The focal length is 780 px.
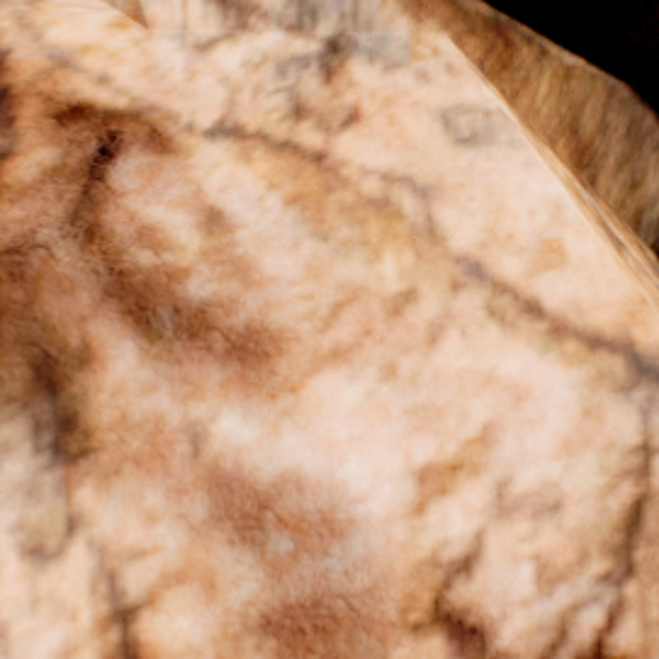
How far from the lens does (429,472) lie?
3.29 metres

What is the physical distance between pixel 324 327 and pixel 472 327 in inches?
24.6

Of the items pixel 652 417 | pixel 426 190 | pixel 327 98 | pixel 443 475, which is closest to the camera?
pixel 652 417

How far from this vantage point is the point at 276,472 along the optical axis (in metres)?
3.45

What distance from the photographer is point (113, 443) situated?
3.62m

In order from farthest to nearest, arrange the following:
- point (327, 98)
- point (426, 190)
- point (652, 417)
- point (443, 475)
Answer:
point (327, 98) → point (426, 190) → point (443, 475) → point (652, 417)

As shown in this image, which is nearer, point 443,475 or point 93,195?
point 443,475

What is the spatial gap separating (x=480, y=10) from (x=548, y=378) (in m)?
2.30

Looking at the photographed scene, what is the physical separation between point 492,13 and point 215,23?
5.15 ft

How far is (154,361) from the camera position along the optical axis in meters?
3.55

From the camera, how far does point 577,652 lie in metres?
3.20

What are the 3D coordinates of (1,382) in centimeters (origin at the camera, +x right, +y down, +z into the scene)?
(-134, 19, 366)

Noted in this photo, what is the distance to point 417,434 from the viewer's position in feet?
10.8

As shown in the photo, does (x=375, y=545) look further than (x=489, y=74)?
No

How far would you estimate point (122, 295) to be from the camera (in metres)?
3.46

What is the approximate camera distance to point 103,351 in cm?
357

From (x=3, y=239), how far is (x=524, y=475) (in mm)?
2328

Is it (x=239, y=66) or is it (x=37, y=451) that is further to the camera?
(x=239, y=66)

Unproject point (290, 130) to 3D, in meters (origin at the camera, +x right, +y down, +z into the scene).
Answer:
(-0.17, -1.00, 3.84)

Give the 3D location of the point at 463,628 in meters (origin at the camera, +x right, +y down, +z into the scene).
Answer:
(0.57, 1.20, 3.31)

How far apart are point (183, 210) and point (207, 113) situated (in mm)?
640

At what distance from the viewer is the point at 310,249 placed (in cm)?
350

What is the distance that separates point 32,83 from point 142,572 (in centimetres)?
234
